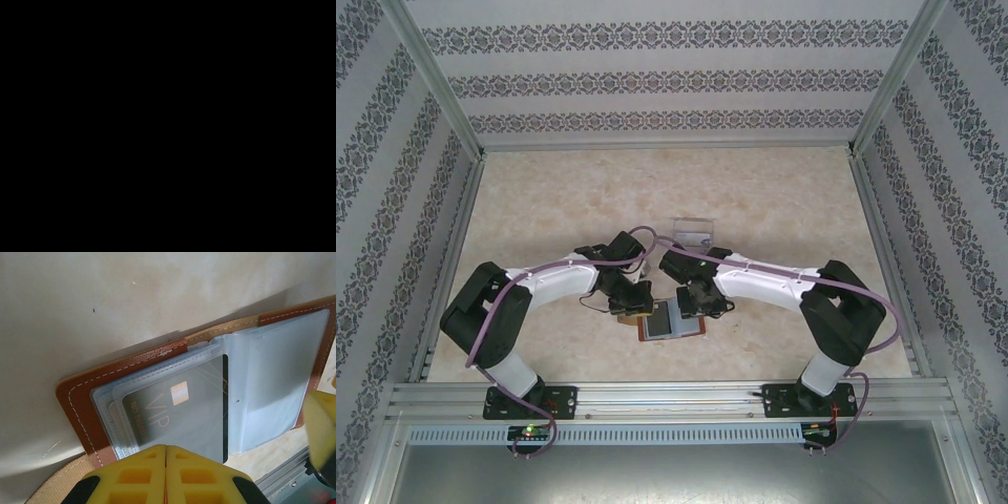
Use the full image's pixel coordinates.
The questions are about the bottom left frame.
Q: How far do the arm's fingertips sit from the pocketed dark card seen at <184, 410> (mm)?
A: The distance from the fingertips to the pocketed dark card seen at <184, 410> is 23mm.
